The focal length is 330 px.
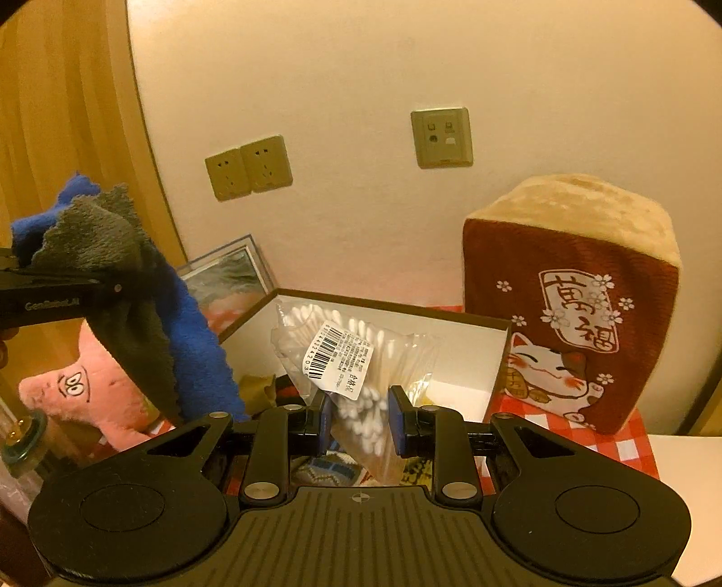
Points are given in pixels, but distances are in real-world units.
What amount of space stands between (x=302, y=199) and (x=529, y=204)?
0.384 meters

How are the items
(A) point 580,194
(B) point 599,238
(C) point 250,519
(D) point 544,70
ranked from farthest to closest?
(D) point 544,70
(A) point 580,194
(B) point 599,238
(C) point 250,519

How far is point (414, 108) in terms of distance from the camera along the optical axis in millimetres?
433

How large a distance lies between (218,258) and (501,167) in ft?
1.639

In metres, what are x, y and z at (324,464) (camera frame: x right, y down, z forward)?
(-0.039, 0.166, 0.343)

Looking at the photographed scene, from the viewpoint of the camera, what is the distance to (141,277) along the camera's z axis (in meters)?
0.180

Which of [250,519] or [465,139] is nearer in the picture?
[250,519]

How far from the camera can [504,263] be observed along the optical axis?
315 mm

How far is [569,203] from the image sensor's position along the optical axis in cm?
29.0

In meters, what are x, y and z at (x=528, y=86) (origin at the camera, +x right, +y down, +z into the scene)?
(0.245, -0.329, 0.364)

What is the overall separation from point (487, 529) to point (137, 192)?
73.1 centimetres

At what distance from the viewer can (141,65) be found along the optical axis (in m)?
0.449

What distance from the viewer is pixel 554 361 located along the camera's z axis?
319 mm

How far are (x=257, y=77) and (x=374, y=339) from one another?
20.88 inches

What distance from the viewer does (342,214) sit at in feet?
1.833

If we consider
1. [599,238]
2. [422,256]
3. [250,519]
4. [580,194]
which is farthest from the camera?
[422,256]

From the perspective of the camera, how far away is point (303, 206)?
56.7cm

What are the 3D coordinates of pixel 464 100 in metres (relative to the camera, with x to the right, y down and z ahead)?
(0.152, -0.310, 0.406)

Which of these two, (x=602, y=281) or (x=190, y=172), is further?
(x=190, y=172)

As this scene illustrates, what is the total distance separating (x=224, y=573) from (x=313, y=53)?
1.920 ft

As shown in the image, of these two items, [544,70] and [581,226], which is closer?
[581,226]

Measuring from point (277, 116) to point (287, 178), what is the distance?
11.2 cm

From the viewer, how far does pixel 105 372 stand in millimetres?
379
